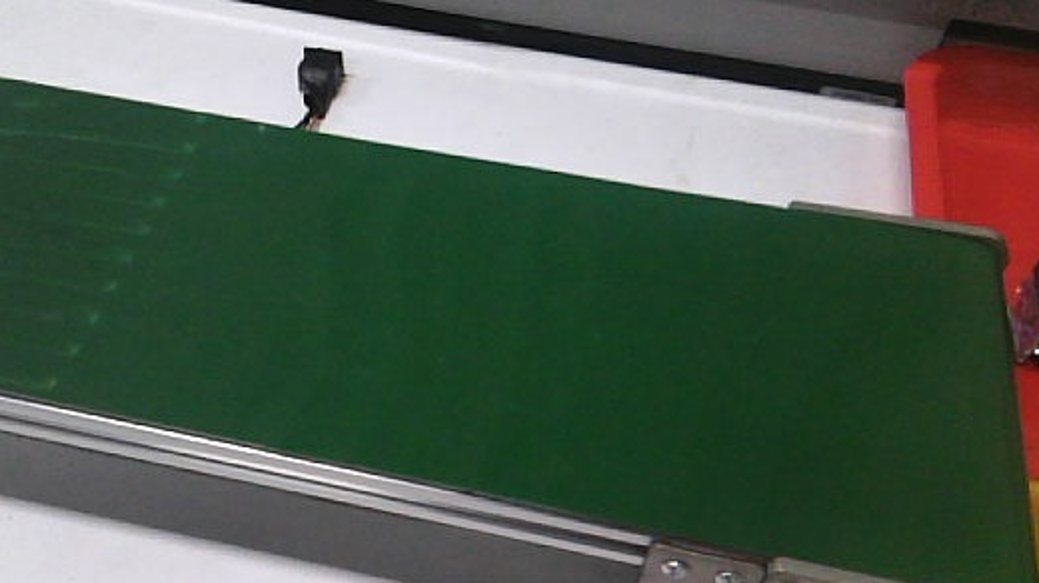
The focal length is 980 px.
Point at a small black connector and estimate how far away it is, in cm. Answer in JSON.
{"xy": [322, 64], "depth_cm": 50.5}
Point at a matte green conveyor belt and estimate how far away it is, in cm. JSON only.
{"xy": [762, 380], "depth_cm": 32.3}
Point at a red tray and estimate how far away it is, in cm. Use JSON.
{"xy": [994, 114], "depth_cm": 49.6}
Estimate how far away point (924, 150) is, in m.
0.450
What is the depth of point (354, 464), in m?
0.303
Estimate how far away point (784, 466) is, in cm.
30.3
